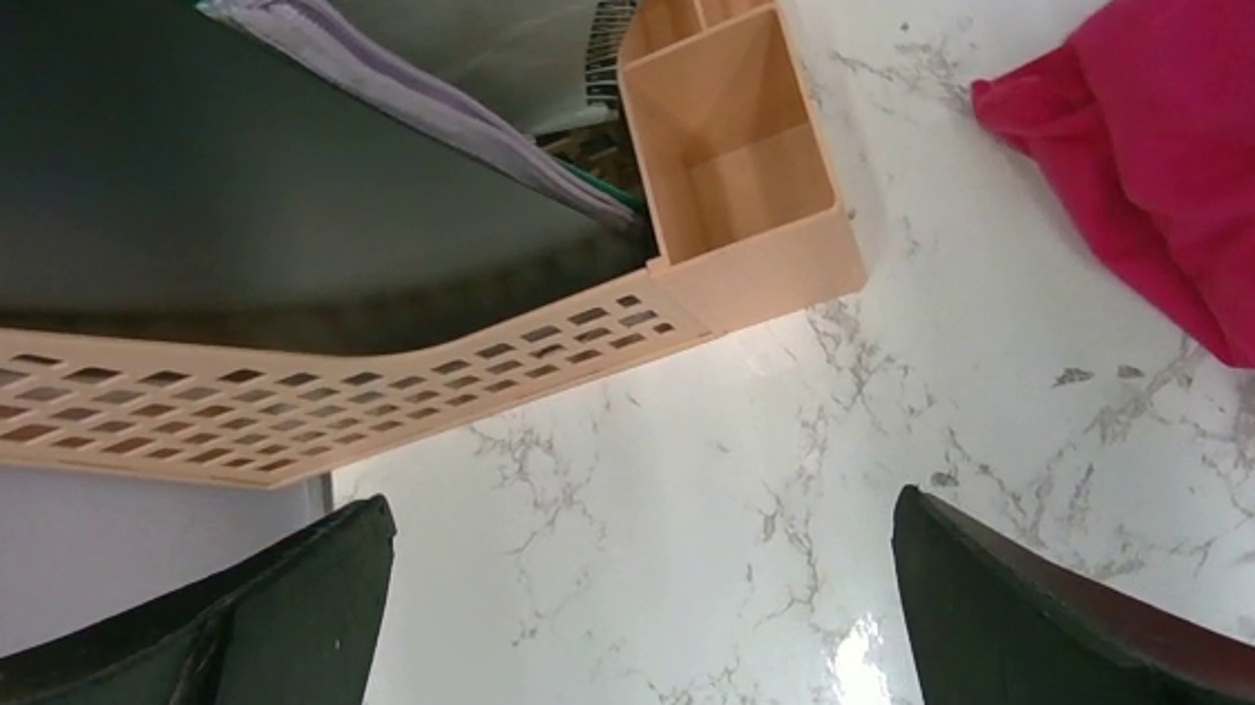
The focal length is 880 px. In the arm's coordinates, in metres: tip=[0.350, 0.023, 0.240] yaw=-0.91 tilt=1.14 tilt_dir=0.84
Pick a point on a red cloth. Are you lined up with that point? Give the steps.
Red cloth: at (1184, 123)
Spot straight below the gripper: (848, 567)
Error right in the image ≈ 0.133 m
Error up in the image ≈ 0.151 m
Image right, in the arm's axes = (cos(yaw), sin(yaw)) = (cos(-0.91), sin(-0.91)) = (0.614, -0.790)
Image up, in the arm's axes = (-sin(yaw), cos(yaw)) = (0.790, 0.614)
Move = error right × image right + error up × image up = 0.133 × (0.614, -0.790) + 0.151 × (0.790, 0.614) = (0.201, -0.012) m
Goal = tip + move = (0.350, 0.023) + (0.201, -0.012) = (0.551, 0.011) m
Length of the move = √(0.201² + (-0.012)²) = 0.201 m
Lined up (within 0.02 m)? 0.201 ≥ 0.02, so no
